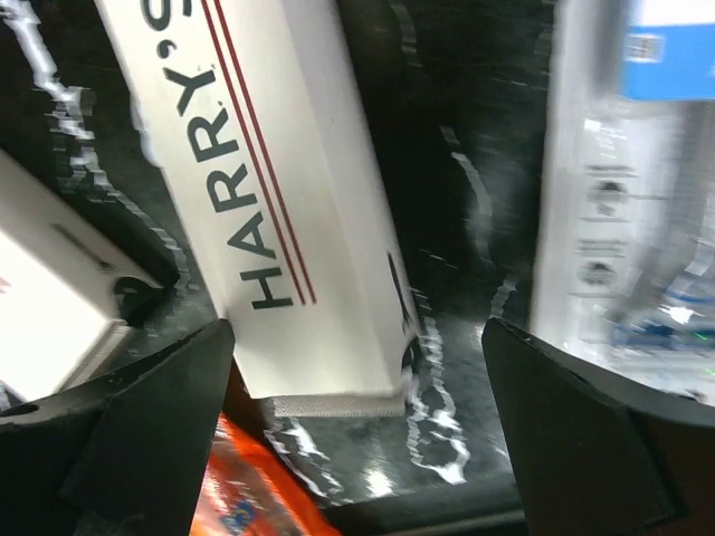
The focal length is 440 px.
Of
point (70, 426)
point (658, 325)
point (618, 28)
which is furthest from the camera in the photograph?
point (658, 325)

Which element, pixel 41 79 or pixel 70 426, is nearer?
pixel 70 426

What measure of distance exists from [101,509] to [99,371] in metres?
0.11

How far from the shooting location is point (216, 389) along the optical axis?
12.9cm

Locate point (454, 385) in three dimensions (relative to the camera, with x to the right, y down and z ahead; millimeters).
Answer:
(38, 47, 182)

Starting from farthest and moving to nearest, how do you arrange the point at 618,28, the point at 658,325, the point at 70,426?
the point at 658,325, the point at 618,28, the point at 70,426

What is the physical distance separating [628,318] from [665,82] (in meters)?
0.08

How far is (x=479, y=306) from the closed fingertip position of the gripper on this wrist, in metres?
0.05

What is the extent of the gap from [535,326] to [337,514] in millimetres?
134

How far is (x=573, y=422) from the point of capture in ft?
0.28

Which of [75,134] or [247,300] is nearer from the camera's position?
[247,300]

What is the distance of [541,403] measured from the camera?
0.10 metres

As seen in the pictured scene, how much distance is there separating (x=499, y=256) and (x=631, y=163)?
53 millimetres

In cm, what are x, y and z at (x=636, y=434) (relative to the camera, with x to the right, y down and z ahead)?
(4.2, 2.5, 6.7)

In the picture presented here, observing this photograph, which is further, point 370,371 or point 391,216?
point 391,216

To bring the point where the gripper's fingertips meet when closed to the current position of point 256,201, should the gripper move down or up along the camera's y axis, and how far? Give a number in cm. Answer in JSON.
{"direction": "up", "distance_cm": 4.0}

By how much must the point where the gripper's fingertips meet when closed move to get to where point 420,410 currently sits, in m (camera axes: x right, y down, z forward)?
(0.027, 0.040, 0.039)

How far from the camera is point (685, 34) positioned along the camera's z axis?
0.12 m

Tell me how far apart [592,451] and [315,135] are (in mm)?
96

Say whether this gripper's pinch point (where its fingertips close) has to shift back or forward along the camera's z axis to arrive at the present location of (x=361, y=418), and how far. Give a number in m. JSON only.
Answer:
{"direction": "forward", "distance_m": 0.044}

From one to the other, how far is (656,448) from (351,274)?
83mm

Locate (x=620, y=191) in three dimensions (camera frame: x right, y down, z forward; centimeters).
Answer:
(8.9, -2.8, 14.8)

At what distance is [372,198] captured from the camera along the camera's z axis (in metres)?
0.15

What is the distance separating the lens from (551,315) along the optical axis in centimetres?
16.5

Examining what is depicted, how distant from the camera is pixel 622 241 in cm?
15.3

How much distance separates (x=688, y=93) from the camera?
123mm

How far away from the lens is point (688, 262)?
0.491 feet
